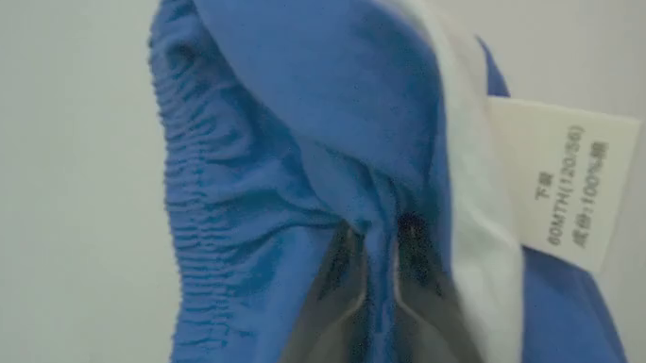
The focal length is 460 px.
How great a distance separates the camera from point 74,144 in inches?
16.58

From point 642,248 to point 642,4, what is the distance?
0.32 metres

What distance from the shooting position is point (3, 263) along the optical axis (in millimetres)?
429

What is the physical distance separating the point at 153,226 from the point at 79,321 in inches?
4.06

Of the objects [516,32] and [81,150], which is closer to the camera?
[81,150]

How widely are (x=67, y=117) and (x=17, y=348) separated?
206mm

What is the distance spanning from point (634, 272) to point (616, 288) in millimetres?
39

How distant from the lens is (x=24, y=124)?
41.1 cm

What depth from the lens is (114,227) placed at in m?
0.45

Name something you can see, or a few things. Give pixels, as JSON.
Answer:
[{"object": "small white label", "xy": [571, 183]}, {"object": "gathered elastic waistband", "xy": [190, 191]}]

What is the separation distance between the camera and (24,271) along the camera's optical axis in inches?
17.05

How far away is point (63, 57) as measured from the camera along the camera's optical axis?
41.1 centimetres

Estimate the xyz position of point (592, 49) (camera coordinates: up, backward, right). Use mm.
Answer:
(150, -485, 301)

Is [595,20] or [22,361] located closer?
[22,361]

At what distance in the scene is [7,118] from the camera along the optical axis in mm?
407

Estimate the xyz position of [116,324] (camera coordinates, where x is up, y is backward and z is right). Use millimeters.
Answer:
(-131, -447, -185)

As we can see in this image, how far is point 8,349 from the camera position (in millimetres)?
432
